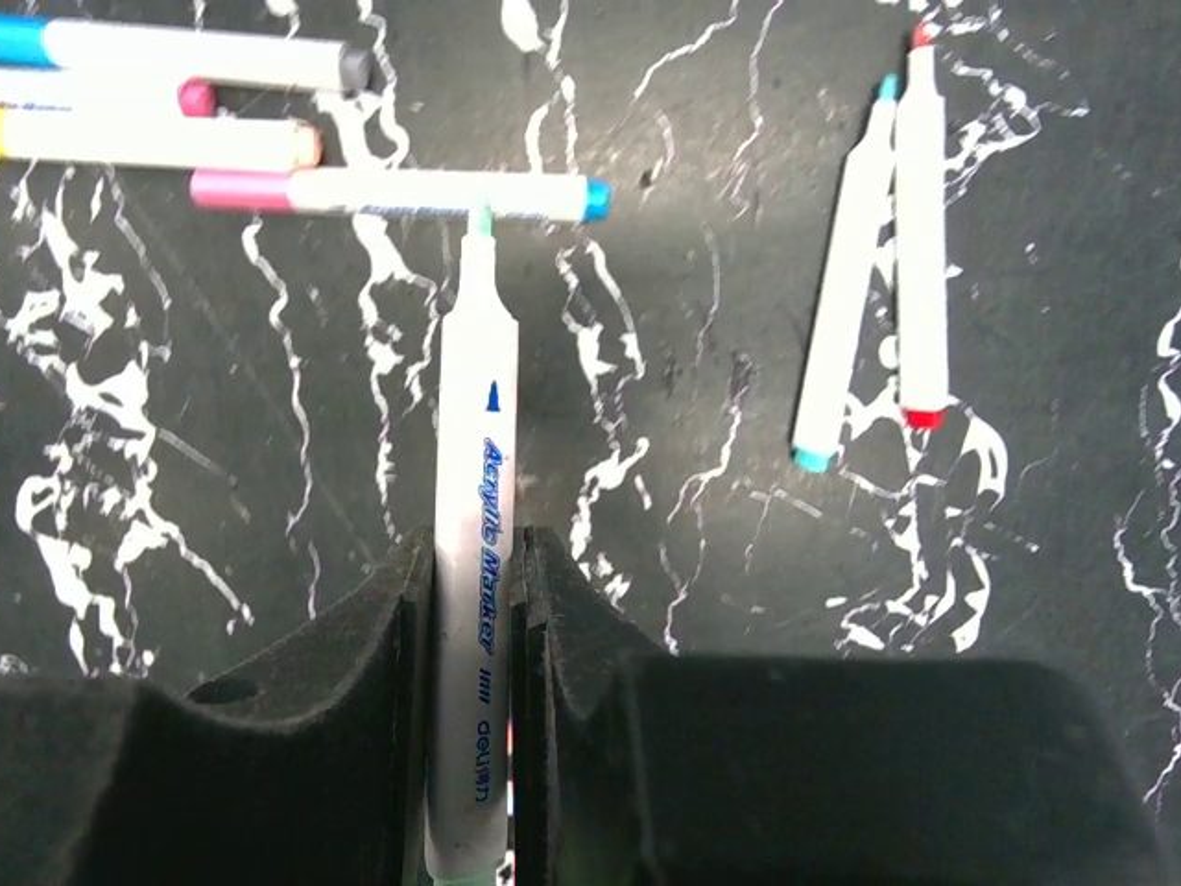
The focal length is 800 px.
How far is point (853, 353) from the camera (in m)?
0.237
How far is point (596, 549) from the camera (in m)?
0.264
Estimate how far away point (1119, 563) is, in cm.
25.3
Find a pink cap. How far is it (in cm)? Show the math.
Position in the image: (251, 192)
Endpoints: (190, 189), (286, 192)
Size in pixels = sqrt((286 - 190)^2 + (192 - 189)^2) = 96 px
True size: about 2.8 cm
Distance from the camera = focal length * true size / size in pixels = 800 * 2.8 / 96 = 23.3 cm
